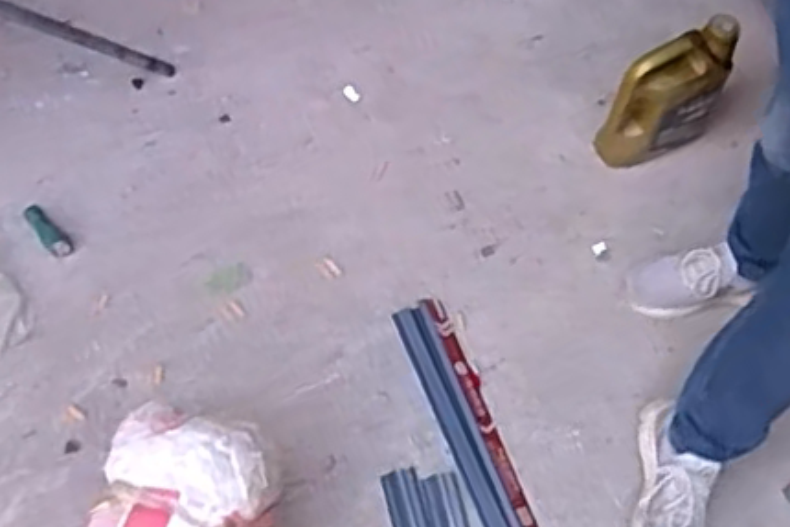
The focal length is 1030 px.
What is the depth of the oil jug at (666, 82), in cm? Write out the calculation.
Endpoints: (712, 16), (643, 163)
Physical size ≈ 26.5 cm
Size in pixels = sqrt((712 - 643)^2 + (163 - 16)^2) = 162 px
Depth = focal length * physical size / size in pixels = 1030 * 26.5 / 162 = 168.5 cm
